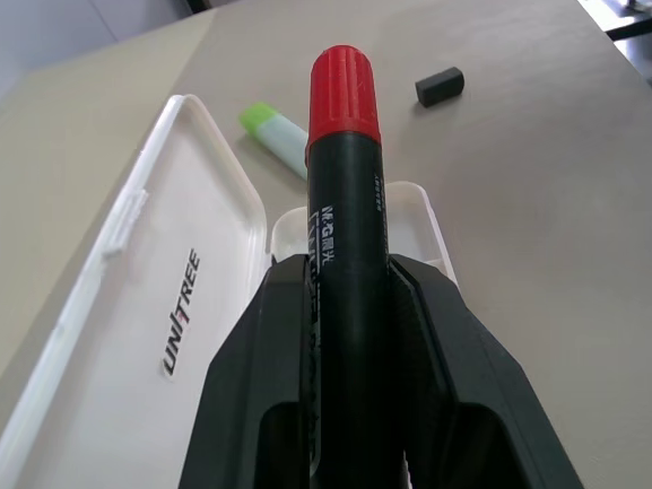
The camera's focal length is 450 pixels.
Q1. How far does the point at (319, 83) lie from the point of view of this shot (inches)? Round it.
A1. 5 in

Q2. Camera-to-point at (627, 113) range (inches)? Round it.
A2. 10 in

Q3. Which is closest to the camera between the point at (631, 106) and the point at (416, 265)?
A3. the point at (416, 265)

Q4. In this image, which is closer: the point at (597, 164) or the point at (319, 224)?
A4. the point at (319, 224)

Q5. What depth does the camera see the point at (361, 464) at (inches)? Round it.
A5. 3 in

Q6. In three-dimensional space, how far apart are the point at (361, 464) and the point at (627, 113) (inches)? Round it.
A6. 11 in

